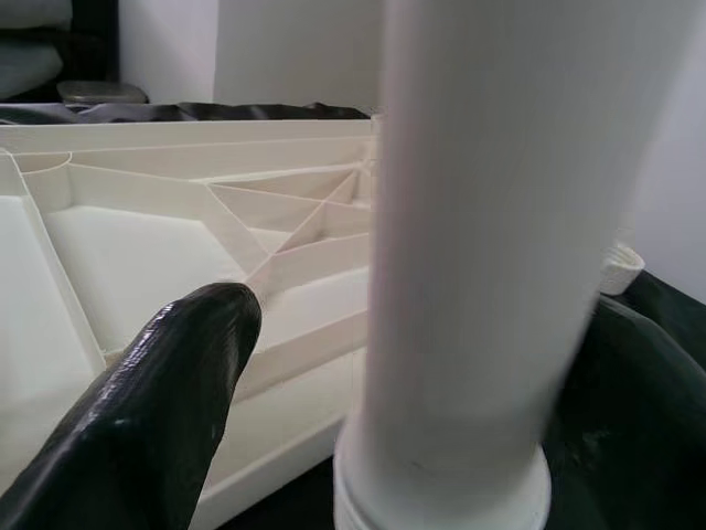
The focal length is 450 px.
Depth estimate for the leg at (x=485, y=254), please. In m, please.
=> 0.058 meters
What distance is the spot at pixel (x=402, y=222) from the camera at in m?
=> 0.063 meters
distance the leg at (x=485, y=254) and the spot at pixel (x=446, y=226)
In m, please.
=> 0.006 meters
Tell me the distance between the camera and the spot at pixel (x=541, y=316). In m, please.
=> 0.064 meters
Estimate how far from the lens the spot at pixel (x=559, y=343) is. In m, please.
=> 0.070 meters
What is the depth value of the spot at pixel (x=571, y=346) in m?
=> 0.072 meters
is the camera less than 0.2 meters away from the spot at pixel (x=492, y=396)
=> Yes
